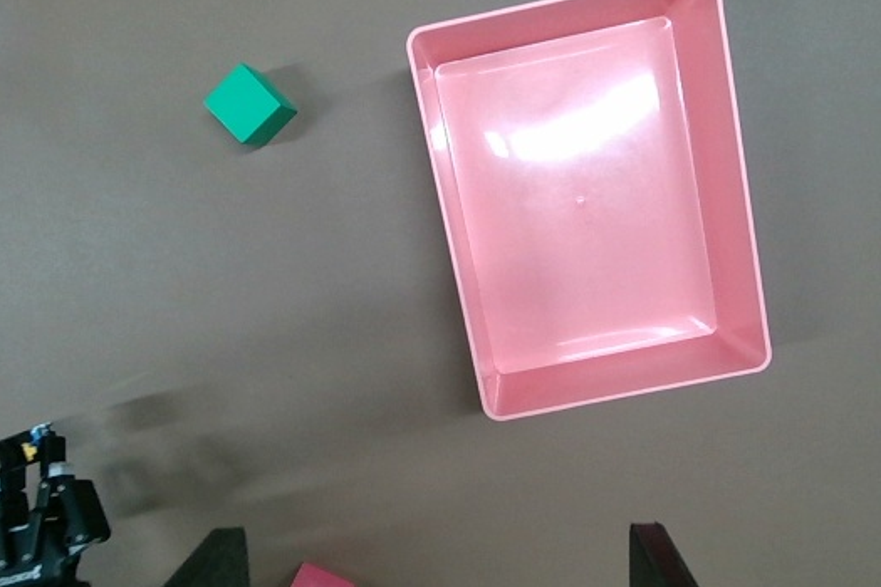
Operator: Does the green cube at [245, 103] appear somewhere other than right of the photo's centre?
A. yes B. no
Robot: A
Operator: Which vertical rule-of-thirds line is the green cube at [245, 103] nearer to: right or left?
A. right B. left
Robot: B
